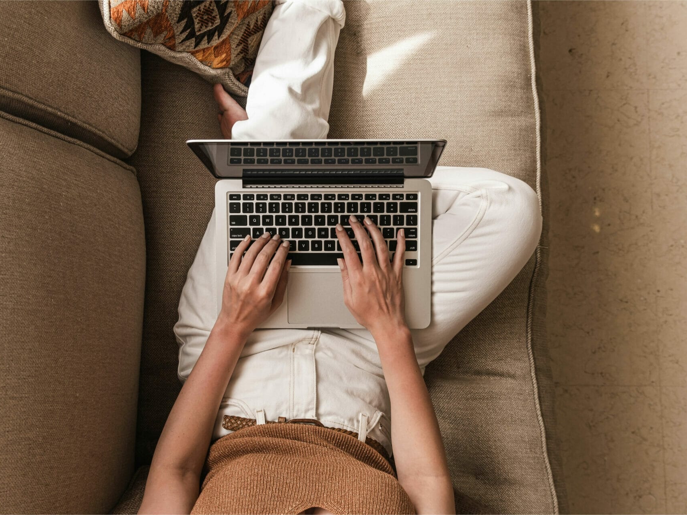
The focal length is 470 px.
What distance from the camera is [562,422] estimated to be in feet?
4.44

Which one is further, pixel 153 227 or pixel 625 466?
pixel 625 466

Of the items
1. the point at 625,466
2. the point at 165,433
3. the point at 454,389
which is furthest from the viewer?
the point at 625,466

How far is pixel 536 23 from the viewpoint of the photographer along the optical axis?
1071 mm

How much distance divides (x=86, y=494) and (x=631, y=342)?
1380mm

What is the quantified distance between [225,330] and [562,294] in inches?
39.4

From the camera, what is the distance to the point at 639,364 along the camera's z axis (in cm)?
136

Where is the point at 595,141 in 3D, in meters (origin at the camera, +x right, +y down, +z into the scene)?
(0.73, -0.34, 1.40)

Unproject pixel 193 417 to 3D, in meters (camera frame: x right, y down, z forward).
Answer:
(-0.26, 0.27, 0.80)

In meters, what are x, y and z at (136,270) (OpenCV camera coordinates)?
(-0.40, 0.03, 0.90)

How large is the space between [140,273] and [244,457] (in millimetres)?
417

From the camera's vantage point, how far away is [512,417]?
950mm

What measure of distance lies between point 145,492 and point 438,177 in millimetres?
752

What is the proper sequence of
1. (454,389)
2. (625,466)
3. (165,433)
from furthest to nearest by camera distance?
(625,466)
(454,389)
(165,433)

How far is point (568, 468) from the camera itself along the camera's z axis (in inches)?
52.8

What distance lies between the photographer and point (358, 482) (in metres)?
0.69

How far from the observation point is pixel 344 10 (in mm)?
991

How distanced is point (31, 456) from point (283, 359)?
1.34ft

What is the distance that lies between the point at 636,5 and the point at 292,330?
4.62 ft

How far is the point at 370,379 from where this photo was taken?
2.95ft

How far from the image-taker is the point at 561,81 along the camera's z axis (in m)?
1.41

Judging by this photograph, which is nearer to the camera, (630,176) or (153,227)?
(153,227)

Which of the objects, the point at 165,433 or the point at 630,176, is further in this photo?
the point at 630,176
